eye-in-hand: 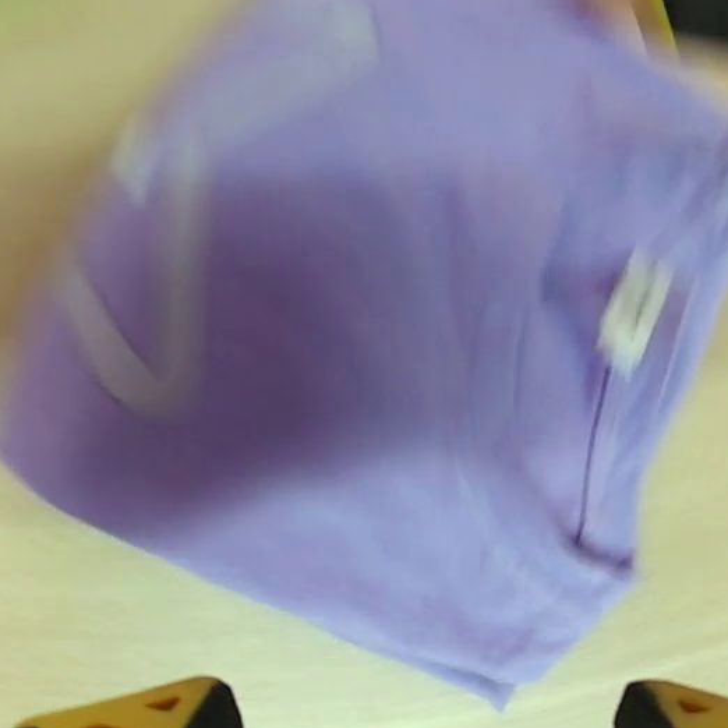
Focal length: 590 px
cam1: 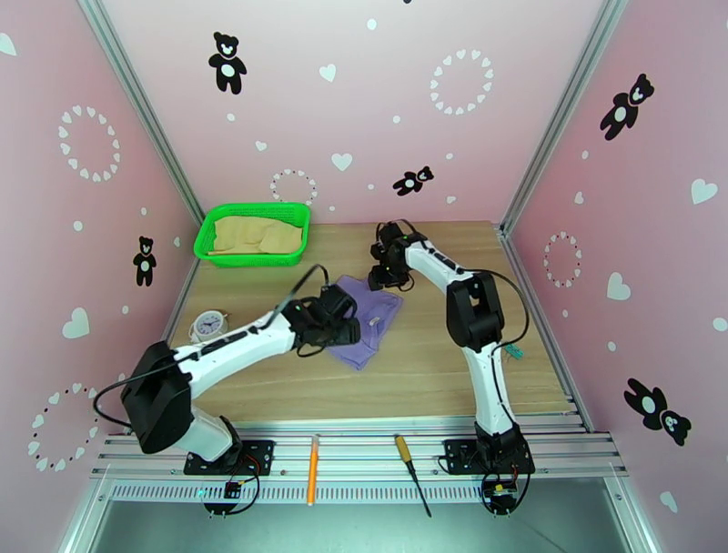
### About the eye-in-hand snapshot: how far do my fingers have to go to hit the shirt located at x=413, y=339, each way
0.4 cm to the left / 2.1 cm up / 12.6 cm forward

